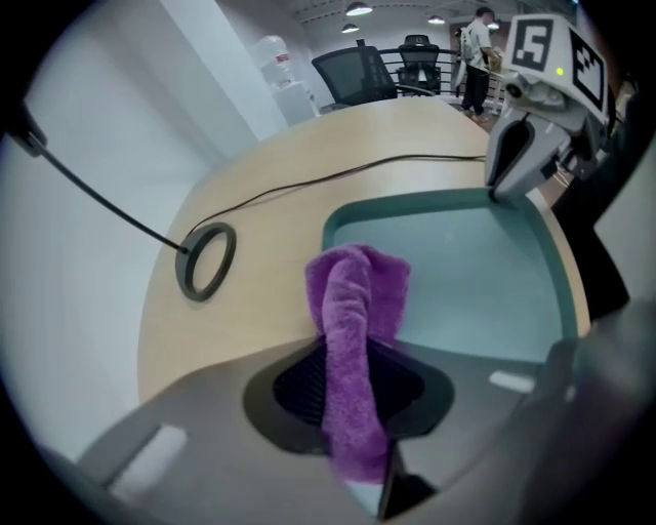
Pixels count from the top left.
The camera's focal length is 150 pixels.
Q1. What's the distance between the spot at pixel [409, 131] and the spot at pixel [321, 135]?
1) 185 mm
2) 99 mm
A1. 1

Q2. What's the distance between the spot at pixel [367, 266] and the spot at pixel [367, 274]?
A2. 7 mm

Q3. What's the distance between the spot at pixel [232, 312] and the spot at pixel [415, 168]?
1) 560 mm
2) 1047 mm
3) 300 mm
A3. 3

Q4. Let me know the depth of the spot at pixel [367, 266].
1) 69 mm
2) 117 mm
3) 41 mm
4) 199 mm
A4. 2

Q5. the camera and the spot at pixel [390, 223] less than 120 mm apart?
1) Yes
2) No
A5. 2

